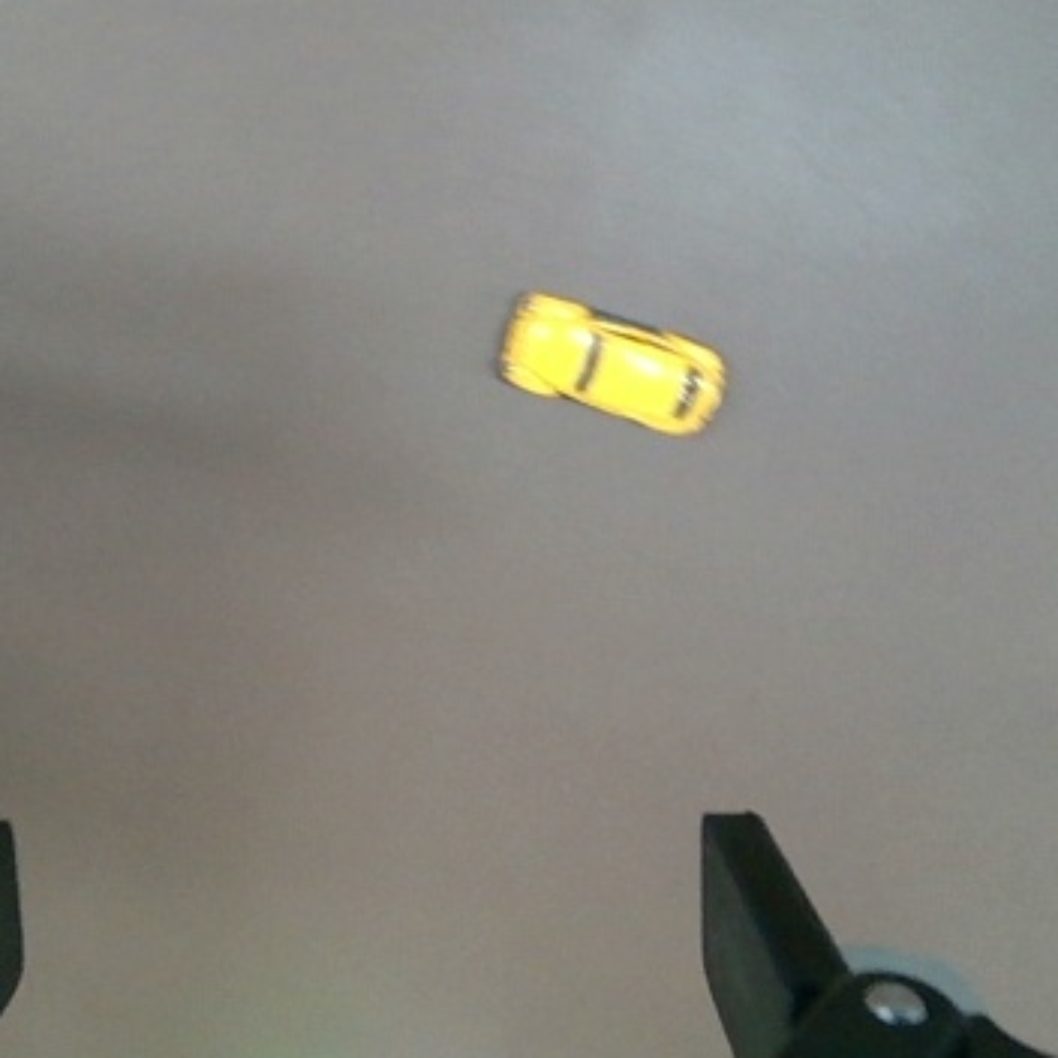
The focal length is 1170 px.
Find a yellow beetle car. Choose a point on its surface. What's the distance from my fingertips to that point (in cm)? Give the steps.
Where the fingertips would meet: at (363, 833), depth ≈ 16.4 cm
Yellow beetle car: at (635, 374), depth ≈ 55.6 cm
Ahead = object depth - fingertip depth = 55.6 - 16.4 = 39.2 cm
Right of the fingertips ≈ 10.4 cm
Down from the fingertips ≈ -7.7 cm
Total distance = √(ahead² + right² + down²) = √(39.2² + 10.4² + (-7.7)²) = 41.3 cm
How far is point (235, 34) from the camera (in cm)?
54.9
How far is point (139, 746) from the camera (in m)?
0.626
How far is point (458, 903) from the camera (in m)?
0.641
